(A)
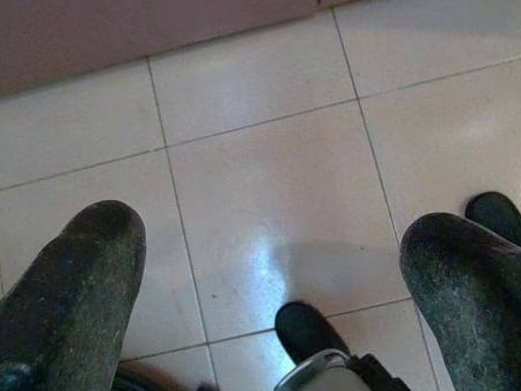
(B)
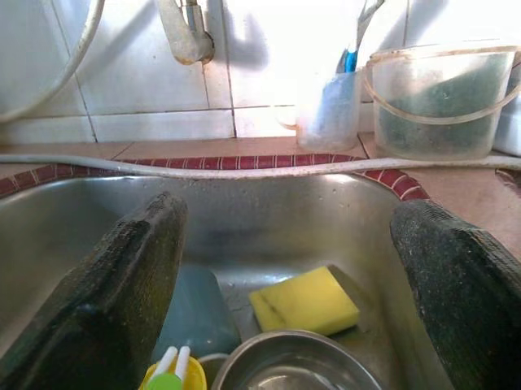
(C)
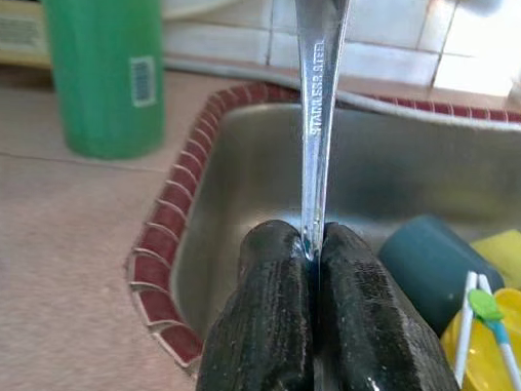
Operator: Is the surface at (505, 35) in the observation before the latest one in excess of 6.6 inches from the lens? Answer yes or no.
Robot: Yes.
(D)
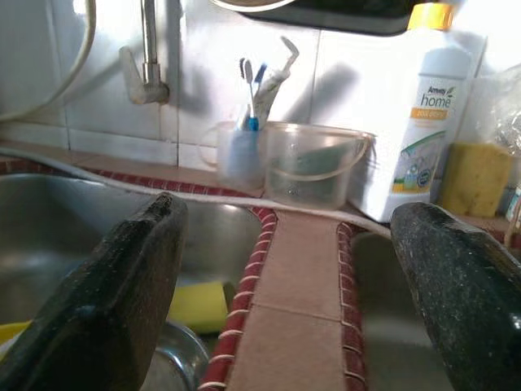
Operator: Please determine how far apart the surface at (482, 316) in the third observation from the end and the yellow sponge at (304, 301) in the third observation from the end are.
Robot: A string stretched from the surface at (482, 316) in the third observation from the end to the yellow sponge at (304, 301) in the third observation from the end would measure 11 inches.
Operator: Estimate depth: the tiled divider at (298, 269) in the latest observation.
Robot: Measured from the camera, the tiled divider at (298, 269) in the latest observation is 11 inches away.
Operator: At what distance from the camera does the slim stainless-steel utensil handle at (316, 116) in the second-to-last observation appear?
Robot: The distance between the lens and the slim stainless-steel utensil handle at (316, 116) in the second-to-last observation is 4 inches.
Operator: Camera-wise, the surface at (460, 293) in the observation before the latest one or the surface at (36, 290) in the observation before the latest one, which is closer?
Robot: Comparing how far the surface at (460, 293) in the observation before the latest one and the surface at (36, 290) in the observation before the latest one are from the camera, the nearer is the surface at (36, 290) in the observation before the latest one.
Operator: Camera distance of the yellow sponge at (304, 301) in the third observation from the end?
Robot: By my estimate, the yellow sponge at (304, 301) in the third observation from the end is 13 inches from the camera.
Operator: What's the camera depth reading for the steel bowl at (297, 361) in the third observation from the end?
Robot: Seen from the camera, the steel bowl at (297, 361) in the third observation from the end lies at a depth of 11 inches.
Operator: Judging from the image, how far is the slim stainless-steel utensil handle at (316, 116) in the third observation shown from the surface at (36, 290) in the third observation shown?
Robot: The distance separating the slim stainless-steel utensil handle at (316, 116) in the third observation shown and the surface at (36, 290) in the third observation shown is roughly 5 inches.
